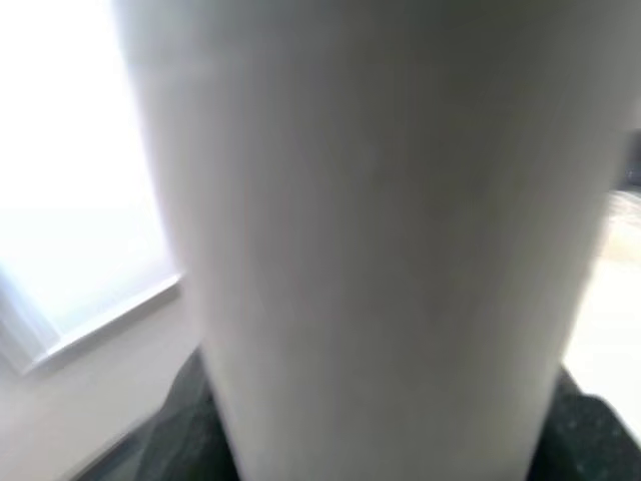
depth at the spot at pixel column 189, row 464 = 0.060 metres.
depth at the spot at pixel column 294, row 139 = 0.049 metres.
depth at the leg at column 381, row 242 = 0.051 metres.
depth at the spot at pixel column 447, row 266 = 0.051 metres.
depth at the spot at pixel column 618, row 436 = 0.060 metres.
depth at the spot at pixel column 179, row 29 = 0.049 metres.
